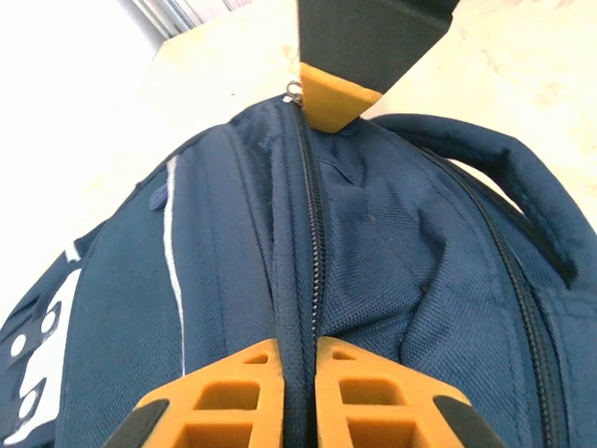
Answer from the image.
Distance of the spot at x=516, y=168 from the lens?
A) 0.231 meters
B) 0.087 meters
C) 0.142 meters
C)
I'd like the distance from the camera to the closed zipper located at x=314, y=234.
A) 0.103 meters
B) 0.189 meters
A)
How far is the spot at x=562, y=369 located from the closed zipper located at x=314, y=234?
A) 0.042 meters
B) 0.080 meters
B)
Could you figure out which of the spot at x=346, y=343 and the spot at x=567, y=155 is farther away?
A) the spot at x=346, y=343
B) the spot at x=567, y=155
B)
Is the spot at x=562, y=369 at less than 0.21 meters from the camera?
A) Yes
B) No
A)
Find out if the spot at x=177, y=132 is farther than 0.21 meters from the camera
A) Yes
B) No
A)
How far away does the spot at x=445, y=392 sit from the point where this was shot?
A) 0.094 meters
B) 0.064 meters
B)
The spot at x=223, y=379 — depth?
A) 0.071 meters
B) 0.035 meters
A)
